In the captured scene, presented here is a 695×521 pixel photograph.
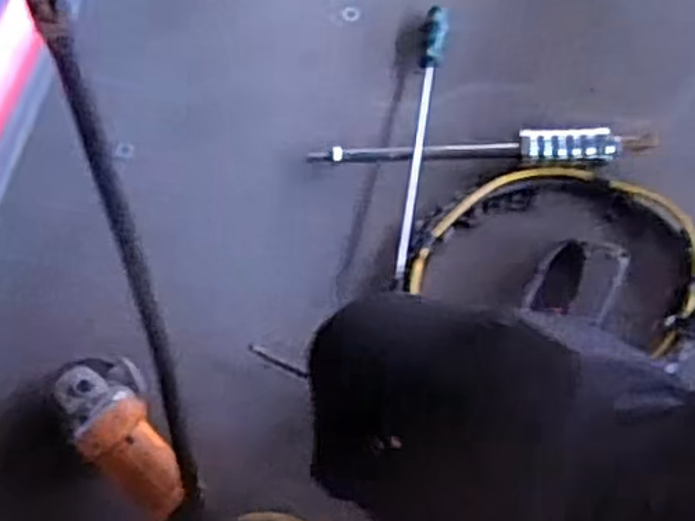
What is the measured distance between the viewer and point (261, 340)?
87.2 cm

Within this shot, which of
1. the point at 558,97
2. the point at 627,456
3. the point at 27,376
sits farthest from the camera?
the point at 558,97

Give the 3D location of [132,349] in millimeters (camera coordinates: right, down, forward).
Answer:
(-226, 94, 873)

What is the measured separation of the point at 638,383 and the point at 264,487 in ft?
1.330

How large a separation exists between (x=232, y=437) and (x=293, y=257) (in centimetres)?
20.8

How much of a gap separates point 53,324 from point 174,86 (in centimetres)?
32.2

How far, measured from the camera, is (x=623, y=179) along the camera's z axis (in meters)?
0.955

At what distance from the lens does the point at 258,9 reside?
1.081m

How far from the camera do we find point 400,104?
1.020m

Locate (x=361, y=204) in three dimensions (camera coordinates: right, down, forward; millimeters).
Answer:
(16, -64, 951)

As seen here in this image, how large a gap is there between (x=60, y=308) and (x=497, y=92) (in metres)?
0.573

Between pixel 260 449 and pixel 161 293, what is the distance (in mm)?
192

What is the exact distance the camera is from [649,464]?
1.683 feet

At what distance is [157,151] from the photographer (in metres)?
0.977

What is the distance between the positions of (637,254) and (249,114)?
1.567 ft

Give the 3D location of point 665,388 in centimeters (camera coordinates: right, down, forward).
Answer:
(20.7, 8.4, 55.1)

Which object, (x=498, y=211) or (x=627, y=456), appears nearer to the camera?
(x=627, y=456)

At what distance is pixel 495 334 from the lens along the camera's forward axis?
59.3 cm

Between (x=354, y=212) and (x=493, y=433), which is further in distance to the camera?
(x=354, y=212)

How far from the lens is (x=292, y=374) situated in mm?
862

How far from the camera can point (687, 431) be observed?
527mm

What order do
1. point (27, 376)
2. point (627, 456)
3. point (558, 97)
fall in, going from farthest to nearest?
point (558, 97) → point (27, 376) → point (627, 456)
